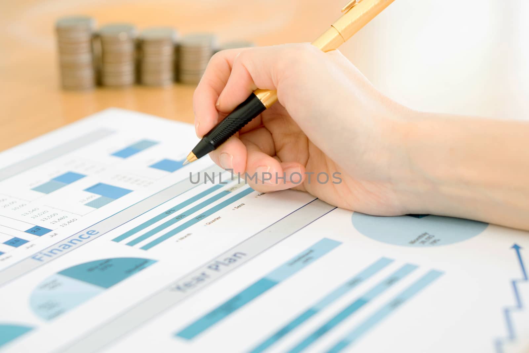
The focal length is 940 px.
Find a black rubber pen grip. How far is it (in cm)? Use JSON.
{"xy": [229, 125], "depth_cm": 39.7}
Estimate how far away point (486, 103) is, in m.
0.53
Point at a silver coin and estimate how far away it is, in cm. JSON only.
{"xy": [75, 23], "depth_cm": 54.3}
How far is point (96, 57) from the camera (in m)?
0.57
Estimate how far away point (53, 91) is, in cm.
56.0
